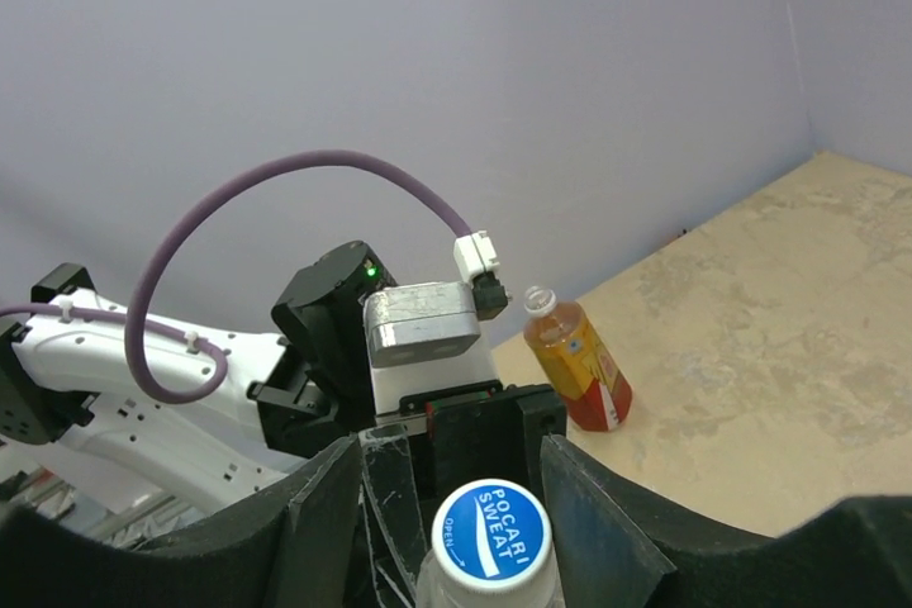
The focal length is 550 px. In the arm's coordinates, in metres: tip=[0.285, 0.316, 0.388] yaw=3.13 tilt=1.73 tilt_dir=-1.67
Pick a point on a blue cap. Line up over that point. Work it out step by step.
Blue cap: pixel (492, 525)
Spot straight below the gripper: below the picture
Gap right in the picture ≈ 0.005 m
Gap up in the picture ≈ -0.020 m (as if seen from straight overhead; perspective puts the point's pixel above the landing spot)
Picture right, in the arm's axes = (cos(yaw), sin(yaw)) = (cos(3.13), sin(3.13)) = (-1.000, 0.012)
Picture up, in the arm's axes = (-sin(yaw), cos(yaw)) = (-0.012, -1.000)
Move = gap right × picture right + gap up × picture up = 0.005 × (-1.000, 0.012) + (-0.020) × (-0.012, -1.000) = (-0.005, 0.020) m
New position = tip + move = (0.285, 0.316) + (-0.005, 0.020) = (0.280, 0.336) m
Length of the move = √((-0.005)² + 0.020²) = 0.021 m
Lined up before moving (within 0.02 m)? 0.021 ≥ 0.02, so no
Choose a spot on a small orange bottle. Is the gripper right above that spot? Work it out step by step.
Small orange bottle: pixel (574, 357)
Spot straight below the gripper: below the picture
Gap right in the picture ≈ 0.002 m
Gap up in the picture ≈ 0.324 m
Picture right, in the arm's axes = (cos(yaw), sin(yaw)) = (cos(3.13), sin(3.13)) = (-1.000, 0.012)
Picture up, in the arm's axes = (-sin(yaw), cos(yaw)) = (-0.012, -1.000)
Move = gap right × picture right + gap up × picture up = 0.002 × (-1.000, 0.012) + 0.324 × (-0.012, -1.000) = (-0.006, -0.324) m
New position = tip + move = (0.285, 0.316) + (-0.006, -0.324) = (0.279, -0.008) m
Length of the move = √((-0.006)² + (-0.324)²) = 0.324 m
Lined up (within 0.02 m)? 0.324 ≥ 0.02, so no
